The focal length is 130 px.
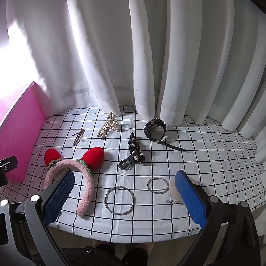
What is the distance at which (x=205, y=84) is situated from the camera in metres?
0.319

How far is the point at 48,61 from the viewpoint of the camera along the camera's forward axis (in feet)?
0.968

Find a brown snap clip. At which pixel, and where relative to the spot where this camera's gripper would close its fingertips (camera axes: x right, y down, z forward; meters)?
[79,137], offset (-0.173, -0.026, 0.264)

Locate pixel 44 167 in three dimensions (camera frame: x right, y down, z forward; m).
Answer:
(-0.284, 0.110, 0.323)

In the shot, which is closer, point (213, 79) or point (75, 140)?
point (213, 79)

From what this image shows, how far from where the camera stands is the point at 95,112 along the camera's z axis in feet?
1.506

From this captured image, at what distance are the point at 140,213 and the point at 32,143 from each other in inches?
16.55

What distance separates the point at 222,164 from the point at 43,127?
0.681m

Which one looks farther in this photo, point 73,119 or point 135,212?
point 73,119

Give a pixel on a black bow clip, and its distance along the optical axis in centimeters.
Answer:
(133, 152), 33.0 centimeters

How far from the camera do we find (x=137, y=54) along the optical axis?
26.2cm

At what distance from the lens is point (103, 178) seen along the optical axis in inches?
12.23

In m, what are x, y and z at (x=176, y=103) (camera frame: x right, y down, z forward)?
(0.126, -0.085, 0.344)

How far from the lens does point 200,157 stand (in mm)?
349

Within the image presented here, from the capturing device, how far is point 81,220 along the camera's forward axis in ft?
0.764

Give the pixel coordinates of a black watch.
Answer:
[155,127]

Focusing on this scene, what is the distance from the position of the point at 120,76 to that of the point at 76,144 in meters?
0.263

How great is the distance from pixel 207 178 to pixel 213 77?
0.296m

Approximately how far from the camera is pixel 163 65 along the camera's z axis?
1.051ft

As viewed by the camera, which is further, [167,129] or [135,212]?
[167,129]
